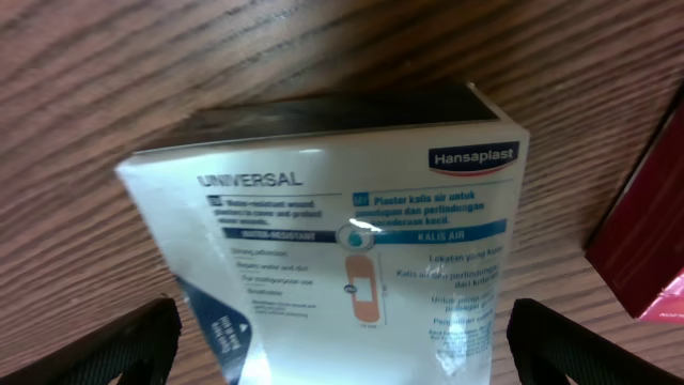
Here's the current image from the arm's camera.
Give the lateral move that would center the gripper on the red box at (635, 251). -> 90 mm right
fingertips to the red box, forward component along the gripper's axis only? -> Roughly 16 mm
